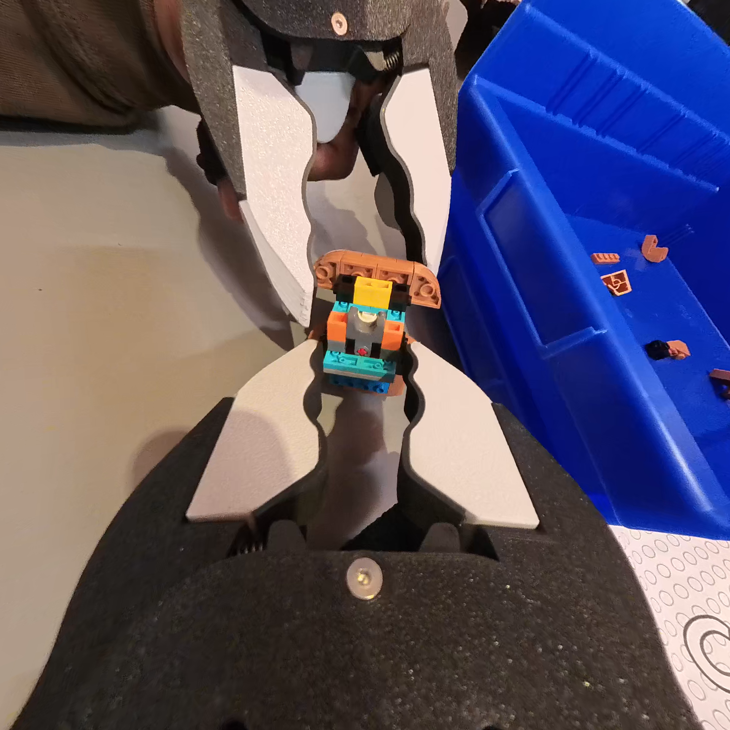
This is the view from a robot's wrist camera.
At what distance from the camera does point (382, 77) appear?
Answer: 12.9 centimeters.
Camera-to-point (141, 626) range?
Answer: 4.4 centimeters.
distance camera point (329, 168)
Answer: 16.2 centimeters.
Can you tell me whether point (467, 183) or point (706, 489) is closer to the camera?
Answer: Point (706, 489).
